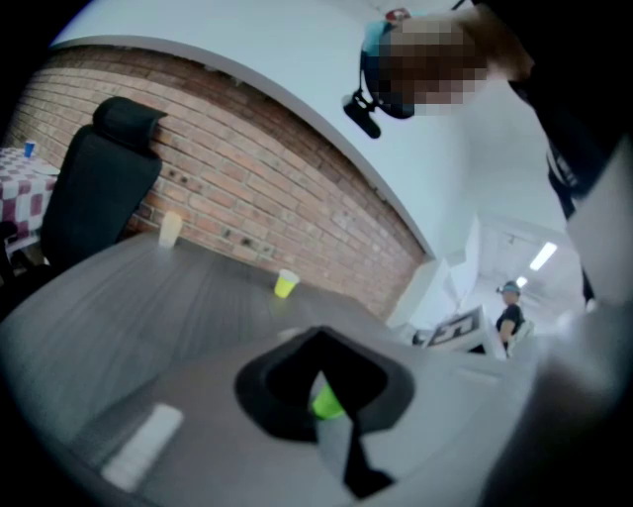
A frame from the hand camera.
Out of the spot at pixel <348, 209> and the spot at pixel <200, 165>, closest to the camera is the spot at pixel <200, 165>.
The direct distance between the spot at pixel <316, 198> and the spot at pixel <386, 179> works out to 0.346 meters.
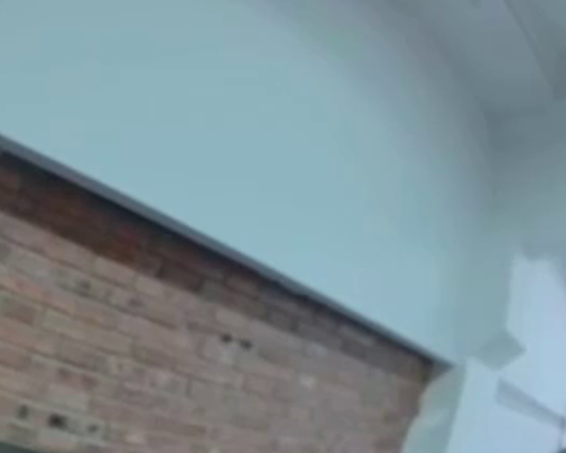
Out of the spot at pixel <322, 189> and the spot at pixel <519, 57>, closest to the camera is the spot at pixel <322, 189>.
The direct distance between the spot at pixel <267, 105> and the spot at pixel <519, 57> works out to 1.627 meters.
